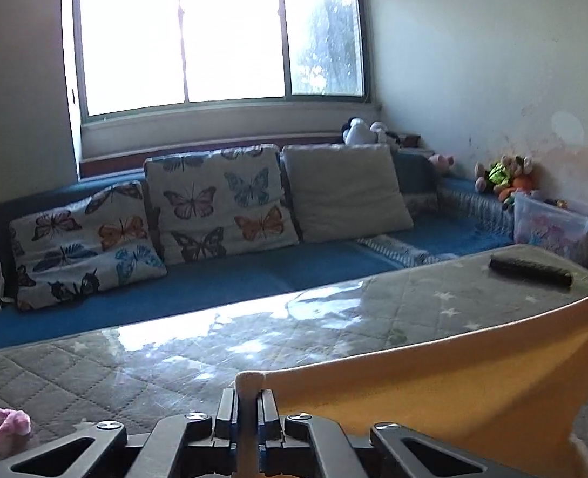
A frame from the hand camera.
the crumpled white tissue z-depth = No crumpled white tissue in this image.
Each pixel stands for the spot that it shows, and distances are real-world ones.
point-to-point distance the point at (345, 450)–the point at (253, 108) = 9ft.
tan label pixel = Not in frame.
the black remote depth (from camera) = 2ft.
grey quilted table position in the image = (136, 371)
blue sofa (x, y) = (244, 268)
